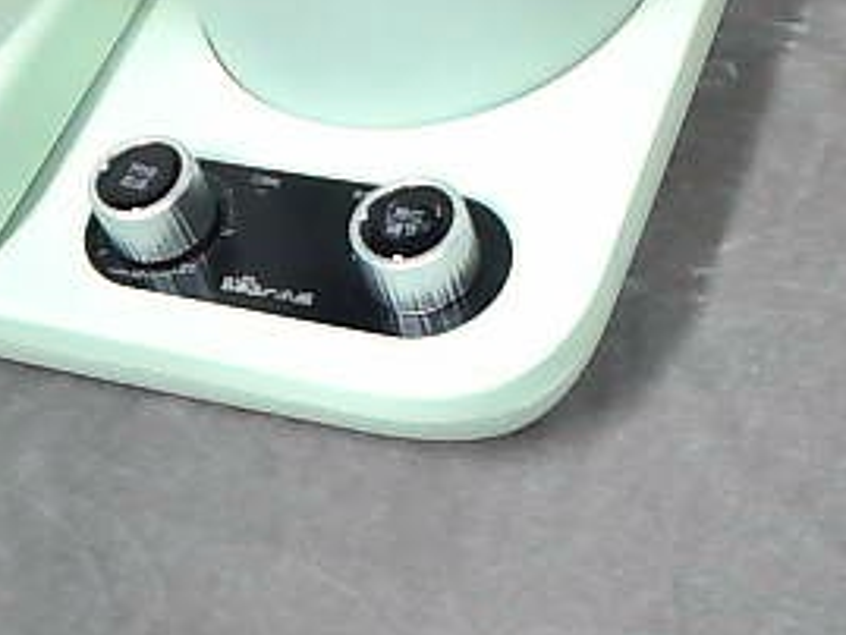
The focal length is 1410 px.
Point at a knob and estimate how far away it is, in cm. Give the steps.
Pixel: (152, 190)
Edges: (92, 202), (215, 202)
Size in the image = 215 - 92 = 123 px
Physical size ≈ 3.5 cm
Depth = focal length · physical size / size in the image = 1410 · 3.5 / 123 = 40.1 cm
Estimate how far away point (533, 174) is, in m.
0.405
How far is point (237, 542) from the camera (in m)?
0.430
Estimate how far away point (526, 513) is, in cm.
41.3
